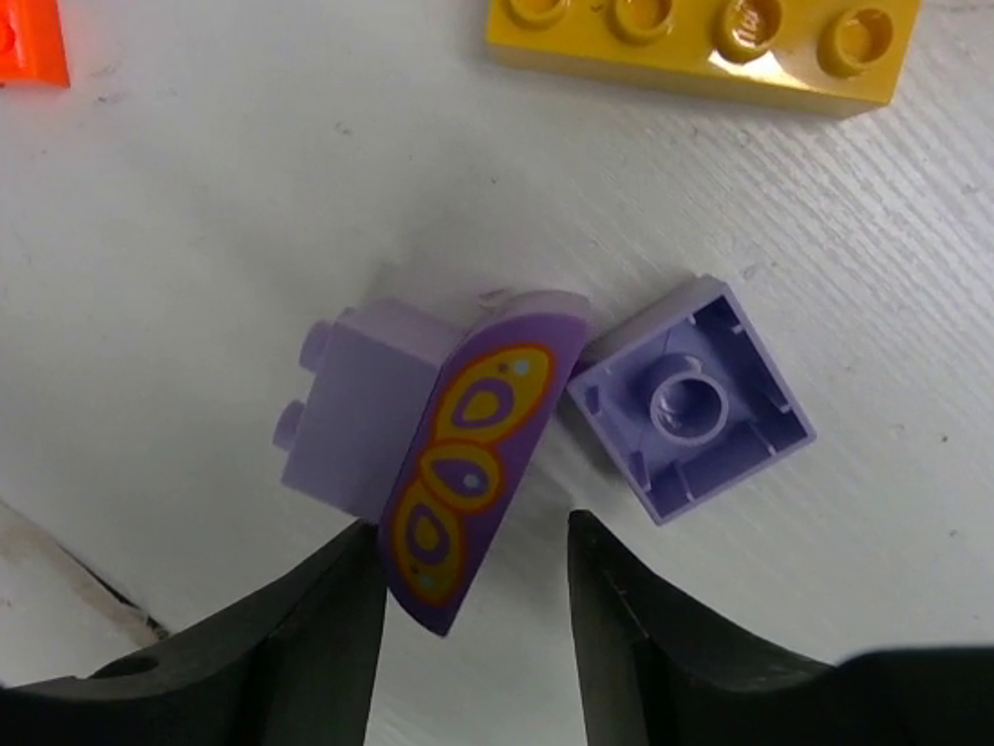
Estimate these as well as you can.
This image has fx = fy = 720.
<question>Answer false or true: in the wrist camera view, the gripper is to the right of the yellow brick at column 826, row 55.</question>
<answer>False</answer>
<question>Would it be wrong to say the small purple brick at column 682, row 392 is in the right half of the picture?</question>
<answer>No</answer>
